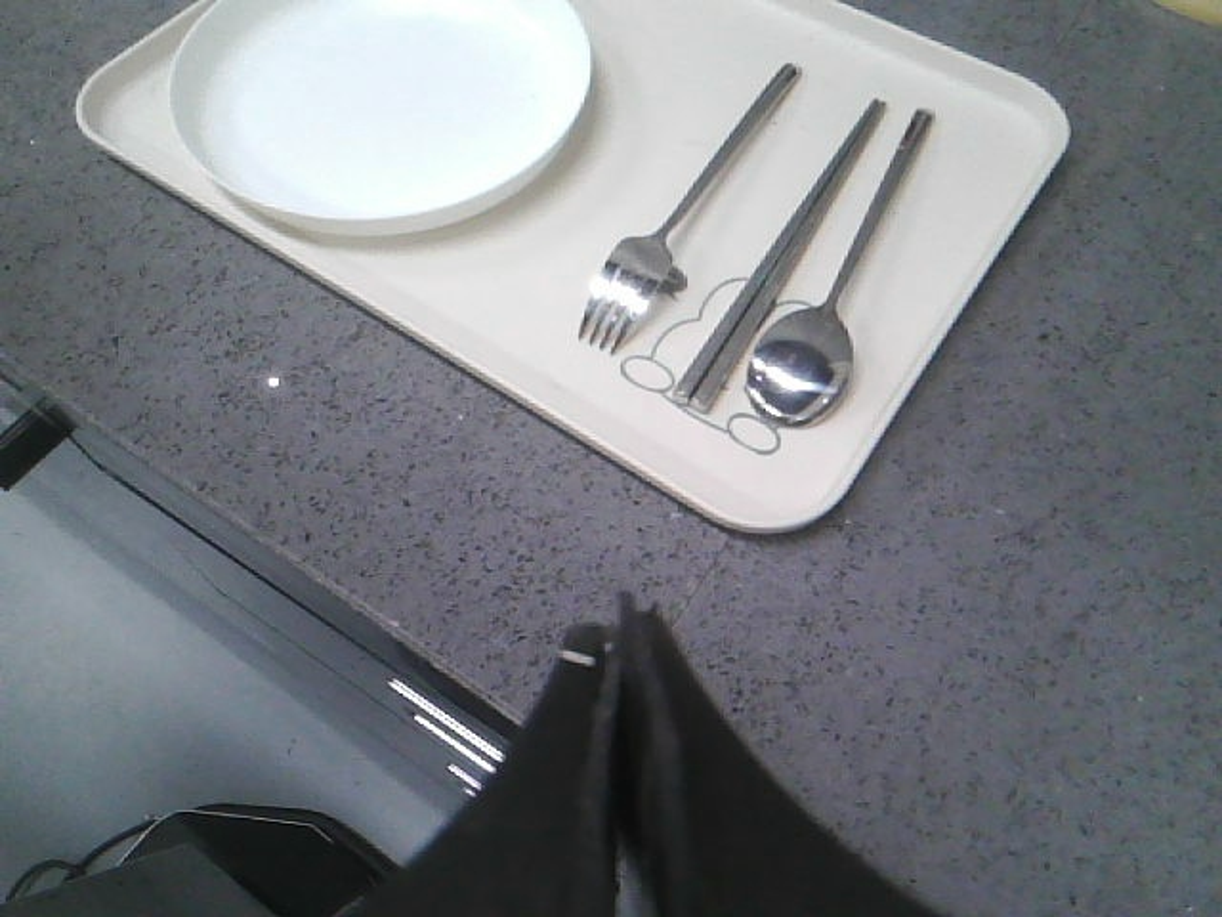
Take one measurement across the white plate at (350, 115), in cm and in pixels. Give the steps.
Actual span ≈ 17.2 cm
Edge pixels: (174, 117), (575, 117)
Span in the image = 575 - 174 = 401 px
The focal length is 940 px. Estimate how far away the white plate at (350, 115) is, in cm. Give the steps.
Distance = focal length * actual span / span in the image = 940 * 17.2 / 401 = 40.3 cm
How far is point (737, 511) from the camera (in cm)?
32.6
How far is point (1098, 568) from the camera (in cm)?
32.0
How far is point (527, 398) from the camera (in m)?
0.344
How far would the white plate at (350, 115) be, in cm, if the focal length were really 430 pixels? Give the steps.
Distance = focal length * actual span / span in the image = 430 * 17.2 / 401 = 18.4 cm
